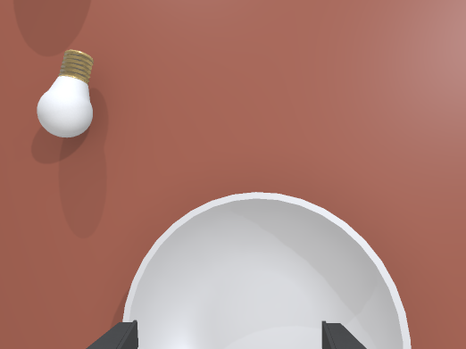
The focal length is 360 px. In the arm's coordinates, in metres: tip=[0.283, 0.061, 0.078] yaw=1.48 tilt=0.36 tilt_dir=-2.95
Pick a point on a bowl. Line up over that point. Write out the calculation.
Bowl: at (261, 293)
Spot straight below the gripper: (246, 310)
Offset right in the picture ≈ 0.007 m
Offset up in the picture ≈ 0.009 m
Picture right, in the arm's axes = (cos(yaw), sin(yaw)) = (cos(1.48), sin(1.48)) = (0.091, 0.996)
Picture up, in the arm's axes = (-sin(yaw), cos(yaw)) = (-0.996, 0.091)
Move = offset right * picture right + offset up * picture up = 0.007 * (0.091, 0.996) + 0.009 * (-0.996, 0.091) = (-0.008, 0.008) m
Goal = tip + move = (0.283, 0.061) + (-0.008, 0.008) = (0.275, 0.069) m
Length of the move = sqrt((-0.008)^2 + 0.008^2) = 0.011 m
Lined up to begin with (within 0.02 m)? 0.011 < 0.02, so yes
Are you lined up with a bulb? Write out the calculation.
Bulb: at (68, 97)
Spot straight below the gripper: (246, 310)
Offset right in the picture ≈ -0.094 m
Offset up in the picture ≈ 0.111 m
Picture right, in the arm's axes = (cos(yaw), sin(yaw)) = (cos(1.48), sin(1.48)) = (0.091, 0.996)
Picture up, in the arm's axes = (-sin(yaw), cos(yaw)) = (-0.996, 0.091)
Move = offset right * picture right + offset up * picture up = -0.094 * (0.091, 0.996) + 0.111 * (-0.996, 0.091) = (-0.119, -0.084) m
Goal = tip + move = (0.283, 0.061) + (-0.119, -0.084) = (0.164, -0.023) m
Length of the move = sqrt((-0.119)^2 + (-0.084)^2) = 0.146 m
Lined up (within 0.02 m)? 0.146 >= 0.02, so no
